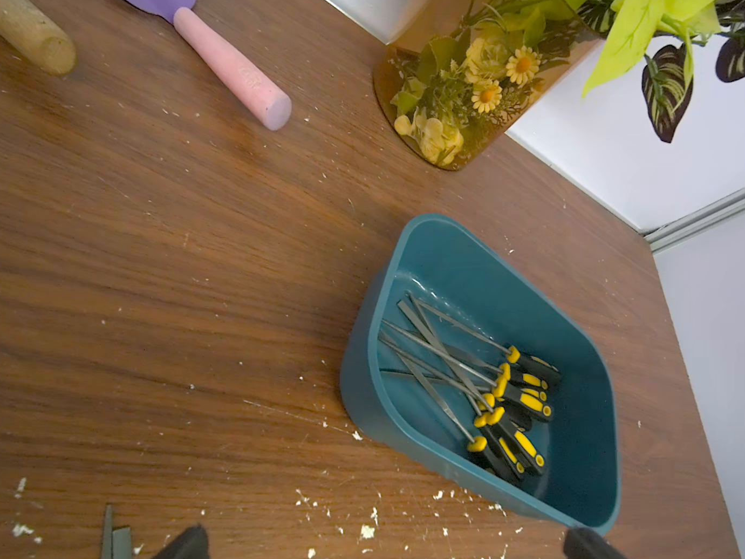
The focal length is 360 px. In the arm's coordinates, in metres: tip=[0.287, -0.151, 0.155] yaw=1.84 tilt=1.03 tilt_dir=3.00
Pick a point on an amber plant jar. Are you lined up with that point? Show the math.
Amber plant jar: at (498, 36)
Where the gripper would land, going straight down: (241, 523)
Error right in the picture: about 0.116 m
Error up in the picture: about 0.330 m
Picture right, in the arm's axes = (cos(yaw), sin(yaw)) = (cos(1.84), sin(1.84)) = (-0.266, 0.964)
Picture up, in the arm's axes = (-sin(yaw), cos(yaw)) = (-0.964, -0.266)
Move = error right * picture right + error up * picture up = 0.116 * (-0.266, 0.964) + 0.330 * (-0.964, -0.266) = (-0.349, 0.024) m
Goal = tip + move = (0.287, -0.151) + (-0.349, 0.024) = (-0.062, -0.127) m
Length of the move = sqrt((-0.349)^2 + 0.024^2) = 0.350 m
Lined up (within 0.02 m)? 0.350 >= 0.02, so no
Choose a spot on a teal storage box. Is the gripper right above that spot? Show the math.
Teal storage box: at (444, 266)
Where the gripper would land, going straight down: (241, 523)
Error right in the picture: about 0.134 m
Error up in the picture: about 0.186 m
Picture right, in the arm's axes = (cos(yaw), sin(yaw)) = (cos(1.84), sin(1.84)) = (-0.266, 0.964)
Picture up, in the arm's axes = (-sin(yaw), cos(yaw)) = (-0.964, -0.266)
Move = error right * picture right + error up * picture up = 0.134 * (-0.266, 0.964) + 0.186 * (-0.964, -0.266) = (-0.215, 0.080) m
Goal = tip + move = (0.287, -0.151) + (-0.215, 0.080) = (0.072, -0.071) m
Length of the move = sqrt((-0.215)^2 + 0.080^2) = 0.229 m
Lined up (within 0.02 m)? 0.229 >= 0.02, so no
